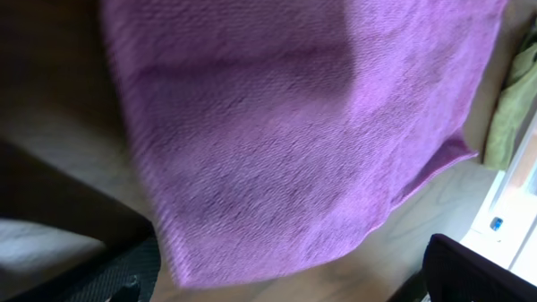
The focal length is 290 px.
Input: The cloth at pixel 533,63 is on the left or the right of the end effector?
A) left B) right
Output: B
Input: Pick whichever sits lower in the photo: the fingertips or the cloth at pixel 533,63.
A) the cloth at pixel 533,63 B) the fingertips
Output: B
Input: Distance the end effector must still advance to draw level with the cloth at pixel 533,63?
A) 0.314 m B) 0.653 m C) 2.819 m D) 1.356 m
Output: A
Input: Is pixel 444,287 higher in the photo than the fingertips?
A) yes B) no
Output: B
